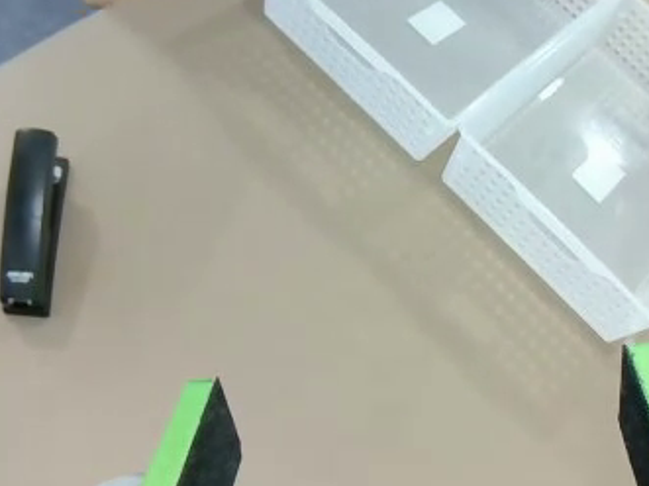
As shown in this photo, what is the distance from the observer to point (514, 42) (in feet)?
2.14

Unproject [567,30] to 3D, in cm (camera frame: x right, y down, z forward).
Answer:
(21.0, -18.2, 57.0)

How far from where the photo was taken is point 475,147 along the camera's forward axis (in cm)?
50.2

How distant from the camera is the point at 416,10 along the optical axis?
0.64 meters

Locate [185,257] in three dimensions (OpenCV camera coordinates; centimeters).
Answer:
(-9.8, 1.1, 49.4)

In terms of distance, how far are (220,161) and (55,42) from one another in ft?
0.58

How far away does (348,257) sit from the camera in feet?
1.71

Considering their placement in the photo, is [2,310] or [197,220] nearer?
[2,310]

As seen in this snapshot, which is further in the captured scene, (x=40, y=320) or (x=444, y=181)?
(x=444, y=181)

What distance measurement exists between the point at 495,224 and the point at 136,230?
10.76 inches

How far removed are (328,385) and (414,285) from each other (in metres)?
0.10

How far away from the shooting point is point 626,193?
0.61 metres

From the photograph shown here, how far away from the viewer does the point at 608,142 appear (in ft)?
2.06

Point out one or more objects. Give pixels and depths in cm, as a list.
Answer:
- stapler [32, 222]: 42.7 cm

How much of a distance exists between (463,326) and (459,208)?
0.324 ft

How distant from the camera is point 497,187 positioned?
0.51 metres

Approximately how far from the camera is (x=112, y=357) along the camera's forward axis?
1.492ft

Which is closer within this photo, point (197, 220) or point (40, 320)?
point (40, 320)
